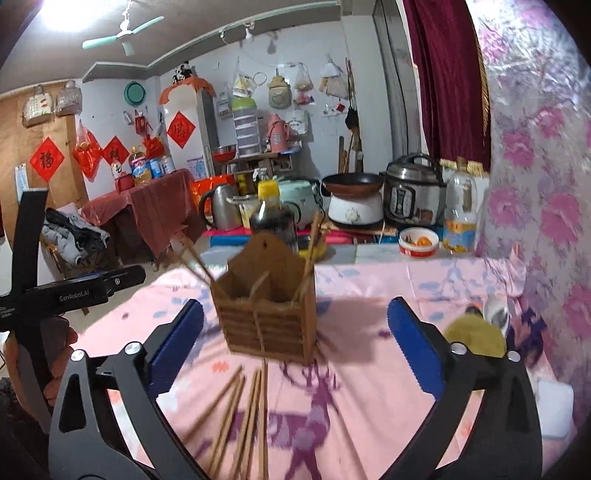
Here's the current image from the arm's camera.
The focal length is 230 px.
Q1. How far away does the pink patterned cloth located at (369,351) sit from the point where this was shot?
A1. Approx. 31.4 centimetres.

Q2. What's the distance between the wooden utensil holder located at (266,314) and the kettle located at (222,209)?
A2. Approx. 83.6 centimetres.

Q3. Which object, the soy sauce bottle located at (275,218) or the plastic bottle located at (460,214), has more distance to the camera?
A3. The plastic bottle.

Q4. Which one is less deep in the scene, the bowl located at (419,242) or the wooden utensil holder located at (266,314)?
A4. The wooden utensil holder.

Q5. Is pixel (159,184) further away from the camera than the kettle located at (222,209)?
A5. Yes.

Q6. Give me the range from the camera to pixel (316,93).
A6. Approx. 199.0 centimetres.

